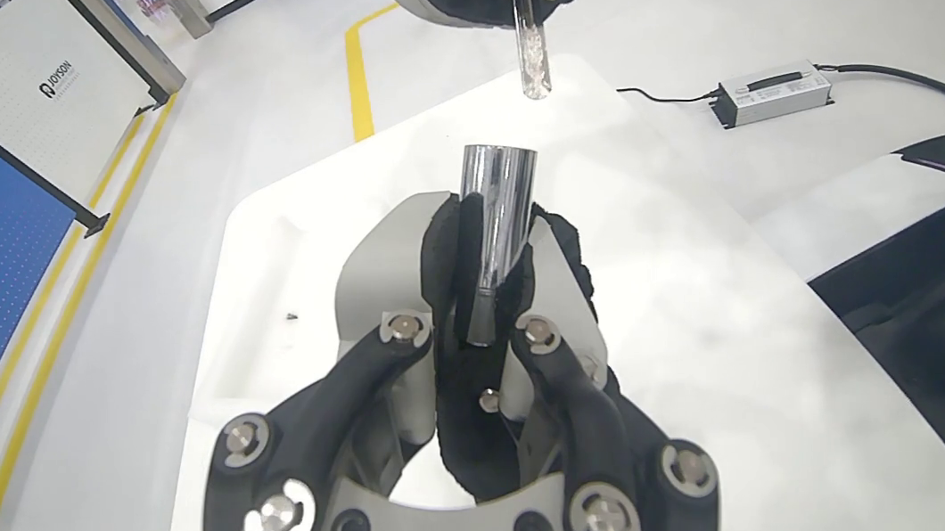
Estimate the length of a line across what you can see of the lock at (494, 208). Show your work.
True size ≈ 3.8 cm
Edges: (487, 300), (500, 146)
Size in the image = √((500 - 487)² + (300 - 146)²) = 155 px
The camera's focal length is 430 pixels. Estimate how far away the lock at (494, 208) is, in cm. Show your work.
Distance from the camera = focal length · true size / size in the image = 430 · 3.8 / 155 = 10.5 cm
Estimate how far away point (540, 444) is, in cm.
8.1
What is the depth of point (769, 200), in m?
1.039
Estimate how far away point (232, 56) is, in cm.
349.4
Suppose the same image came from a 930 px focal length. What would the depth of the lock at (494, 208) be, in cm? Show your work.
Distance from the camera = focal length · true size / size in the image = 930 · 3.8 / 155 = 22.8 cm
